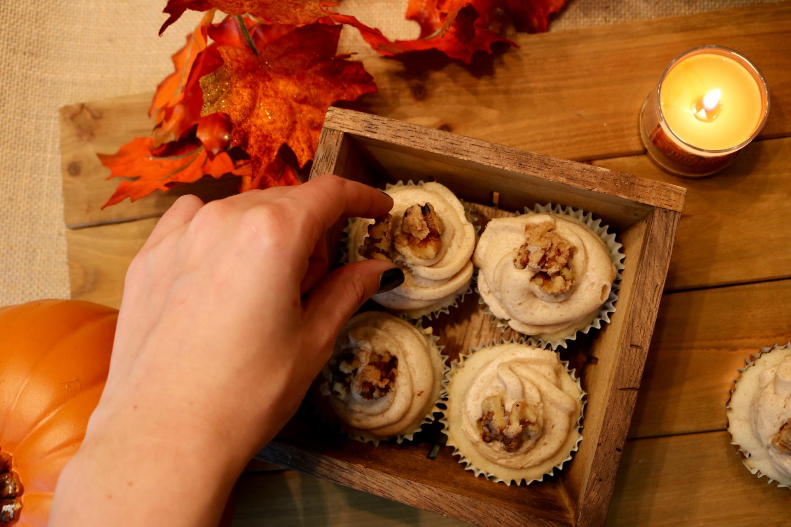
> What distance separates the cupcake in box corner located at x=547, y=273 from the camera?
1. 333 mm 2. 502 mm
1
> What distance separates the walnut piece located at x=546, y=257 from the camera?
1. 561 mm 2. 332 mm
2
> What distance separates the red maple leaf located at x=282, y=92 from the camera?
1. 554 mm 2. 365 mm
2
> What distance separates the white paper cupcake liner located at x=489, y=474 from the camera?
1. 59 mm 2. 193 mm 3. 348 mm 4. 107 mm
3
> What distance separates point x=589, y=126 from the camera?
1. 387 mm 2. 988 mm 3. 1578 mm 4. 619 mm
1
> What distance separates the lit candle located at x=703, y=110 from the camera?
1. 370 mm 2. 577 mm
1
